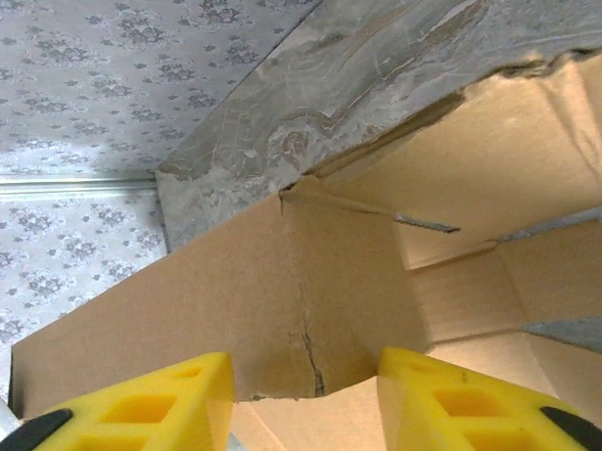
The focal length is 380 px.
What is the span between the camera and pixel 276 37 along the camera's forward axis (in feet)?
1.57

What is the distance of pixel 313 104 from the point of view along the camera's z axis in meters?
0.46

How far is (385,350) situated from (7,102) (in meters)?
0.56

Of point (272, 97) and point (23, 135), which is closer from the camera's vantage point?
point (272, 97)

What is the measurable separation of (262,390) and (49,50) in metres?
0.45

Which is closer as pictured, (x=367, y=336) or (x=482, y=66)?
(x=367, y=336)

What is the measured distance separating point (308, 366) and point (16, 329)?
72.2 cm

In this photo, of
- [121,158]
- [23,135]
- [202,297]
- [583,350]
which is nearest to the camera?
[202,297]

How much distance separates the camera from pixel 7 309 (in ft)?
2.04

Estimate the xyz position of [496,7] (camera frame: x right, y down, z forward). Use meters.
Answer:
(0.156, -0.174, 0.300)

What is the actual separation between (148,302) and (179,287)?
0.02 meters

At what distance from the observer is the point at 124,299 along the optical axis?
0.526 feet

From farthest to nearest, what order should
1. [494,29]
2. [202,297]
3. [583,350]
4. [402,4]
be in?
1. [402,4]
2. [494,29]
3. [583,350]
4. [202,297]

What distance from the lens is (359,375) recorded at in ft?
0.34

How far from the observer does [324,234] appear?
0.11 metres

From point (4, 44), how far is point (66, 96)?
0.347ft

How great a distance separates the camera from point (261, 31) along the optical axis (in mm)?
459

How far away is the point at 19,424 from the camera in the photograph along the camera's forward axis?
0.23m

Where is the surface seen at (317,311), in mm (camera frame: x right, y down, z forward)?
(4, 22, 99)

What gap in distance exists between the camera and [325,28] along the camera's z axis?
1.410 ft

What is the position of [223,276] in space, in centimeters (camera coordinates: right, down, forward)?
(-2.4, 1.6, 11.8)

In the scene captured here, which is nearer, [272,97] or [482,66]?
[482,66]

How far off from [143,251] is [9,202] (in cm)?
24.4
